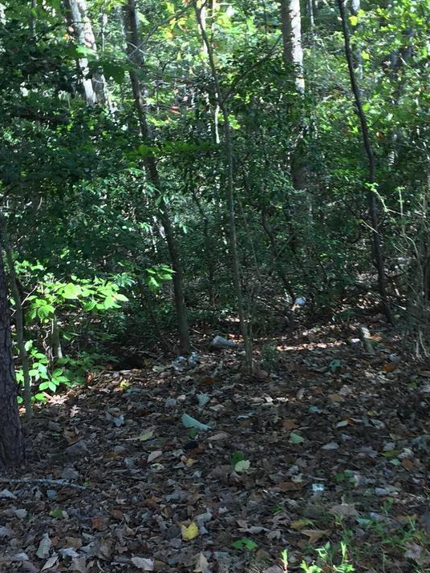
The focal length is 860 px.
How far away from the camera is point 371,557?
413 centimetres

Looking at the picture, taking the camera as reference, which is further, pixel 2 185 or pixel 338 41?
pixel 338 41

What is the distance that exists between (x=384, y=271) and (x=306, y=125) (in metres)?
1.50

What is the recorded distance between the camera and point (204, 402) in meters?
6.46

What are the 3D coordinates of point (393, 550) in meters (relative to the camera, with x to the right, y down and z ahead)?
(0.89, 1.33, 4.15)

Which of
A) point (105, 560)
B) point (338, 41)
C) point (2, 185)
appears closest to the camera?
point (105, 560)

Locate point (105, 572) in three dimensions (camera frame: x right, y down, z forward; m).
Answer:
(-0.56, 1.45, 4.32)

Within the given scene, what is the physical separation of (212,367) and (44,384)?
138cm

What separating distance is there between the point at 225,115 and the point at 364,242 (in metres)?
2.14

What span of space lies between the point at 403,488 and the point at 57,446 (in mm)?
2444

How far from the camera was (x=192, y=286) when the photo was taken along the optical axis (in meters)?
8.54

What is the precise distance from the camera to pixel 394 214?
7921mm

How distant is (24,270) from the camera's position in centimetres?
648

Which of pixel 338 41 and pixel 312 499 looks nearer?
pixel 312 499

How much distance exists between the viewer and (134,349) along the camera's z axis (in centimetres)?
823

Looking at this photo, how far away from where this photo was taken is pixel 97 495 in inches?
203

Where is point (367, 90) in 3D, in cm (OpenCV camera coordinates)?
(210, -265, 1216)

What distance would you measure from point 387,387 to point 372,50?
7558mm

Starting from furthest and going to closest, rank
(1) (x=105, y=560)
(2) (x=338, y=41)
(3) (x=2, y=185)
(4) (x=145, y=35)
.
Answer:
(2) (x=338, y=41)
(4) (x=145, y=35)
(3) (x=2, y=185)
(1) (x=105, y=560)

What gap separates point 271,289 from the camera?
8.11 metres

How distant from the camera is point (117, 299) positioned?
694 centimetres

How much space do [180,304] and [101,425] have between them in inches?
73.9

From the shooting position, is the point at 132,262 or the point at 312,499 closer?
the point at 312,499
